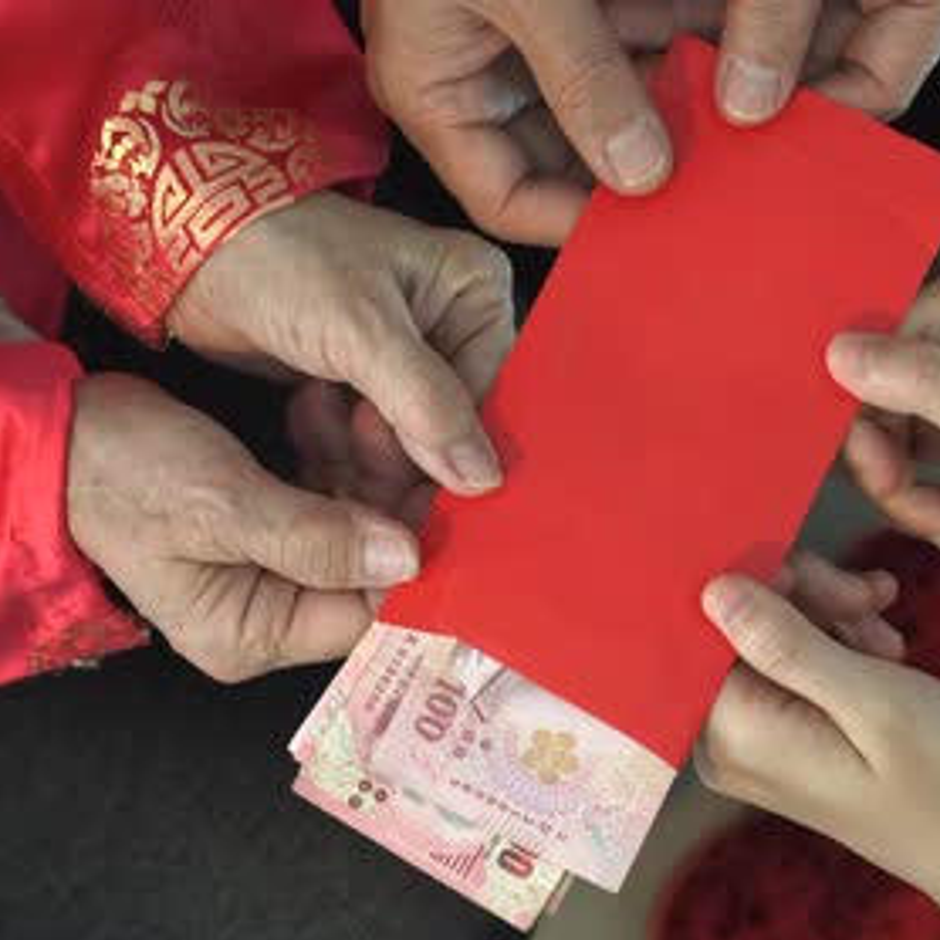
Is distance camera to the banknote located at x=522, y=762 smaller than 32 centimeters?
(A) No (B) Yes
(A)
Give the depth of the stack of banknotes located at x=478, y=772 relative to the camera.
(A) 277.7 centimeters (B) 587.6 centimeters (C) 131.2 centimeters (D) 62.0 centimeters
(D)
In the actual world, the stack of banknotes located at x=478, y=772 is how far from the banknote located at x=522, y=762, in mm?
13 millimeters
